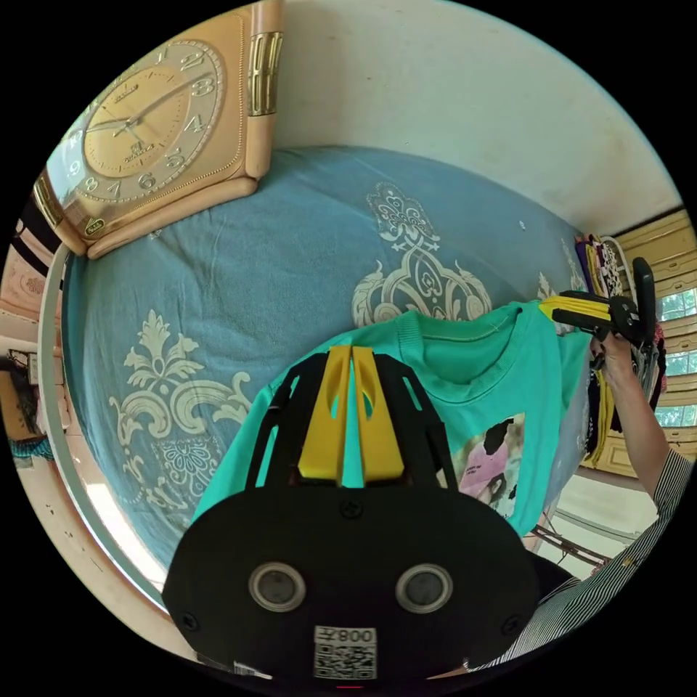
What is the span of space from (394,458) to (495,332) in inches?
14.48

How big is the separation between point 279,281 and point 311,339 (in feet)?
0.30

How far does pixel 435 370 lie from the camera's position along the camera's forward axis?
0.30 meters

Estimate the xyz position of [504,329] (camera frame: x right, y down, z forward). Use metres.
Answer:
(0.296, -0.050, 0.326)

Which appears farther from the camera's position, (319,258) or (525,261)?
(525,261)

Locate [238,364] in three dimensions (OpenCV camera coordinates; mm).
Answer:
(-150, 13, 244)

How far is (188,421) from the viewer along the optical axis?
0.730ft

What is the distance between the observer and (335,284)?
0.28m

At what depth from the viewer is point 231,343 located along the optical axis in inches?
9.56

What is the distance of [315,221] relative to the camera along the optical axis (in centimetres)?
27.5

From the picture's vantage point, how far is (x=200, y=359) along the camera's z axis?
0.759 feet

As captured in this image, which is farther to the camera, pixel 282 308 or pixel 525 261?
pixel 525 261

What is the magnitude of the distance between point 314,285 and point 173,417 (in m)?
0.28

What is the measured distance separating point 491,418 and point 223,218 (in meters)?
0.57

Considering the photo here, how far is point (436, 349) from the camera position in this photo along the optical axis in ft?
0.96

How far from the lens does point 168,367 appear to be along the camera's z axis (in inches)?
8.61

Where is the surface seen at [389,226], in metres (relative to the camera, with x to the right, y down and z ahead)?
(0.064, -0.217, 0.301)

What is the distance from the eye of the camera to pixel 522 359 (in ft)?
1.08

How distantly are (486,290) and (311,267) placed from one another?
332 mm

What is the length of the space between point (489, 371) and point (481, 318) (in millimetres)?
98

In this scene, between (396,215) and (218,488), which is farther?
(396,215)
